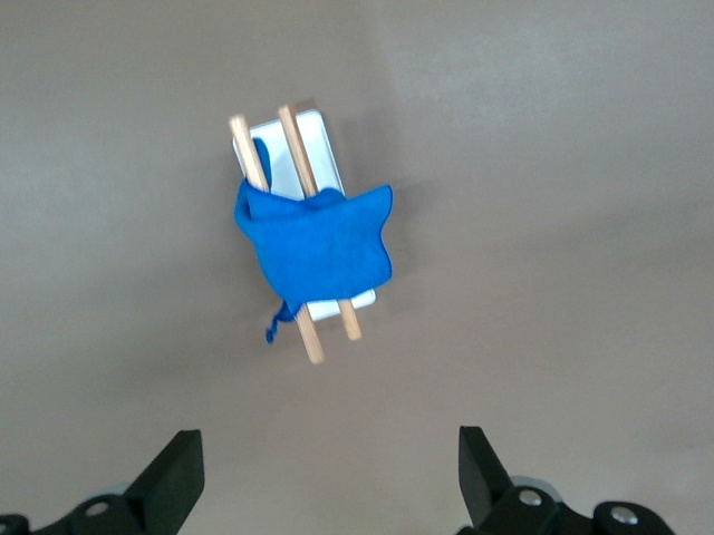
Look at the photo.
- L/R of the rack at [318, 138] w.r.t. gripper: left
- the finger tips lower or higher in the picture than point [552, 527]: higher
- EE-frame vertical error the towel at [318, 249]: 6.3 centimetres up
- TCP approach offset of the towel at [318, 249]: 24.6 centimetres
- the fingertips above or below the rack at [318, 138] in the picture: below
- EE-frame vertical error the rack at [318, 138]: 18.6 centimetres up
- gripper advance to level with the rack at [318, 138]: 35.0 centimetres
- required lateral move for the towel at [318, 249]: left
